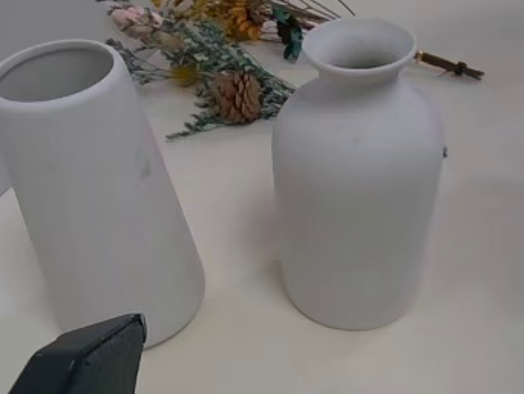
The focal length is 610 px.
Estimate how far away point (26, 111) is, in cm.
21.9
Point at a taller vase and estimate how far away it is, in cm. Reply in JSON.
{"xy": [359, 143], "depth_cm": 24.1}
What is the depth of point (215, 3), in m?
0.485
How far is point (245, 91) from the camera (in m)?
0.424
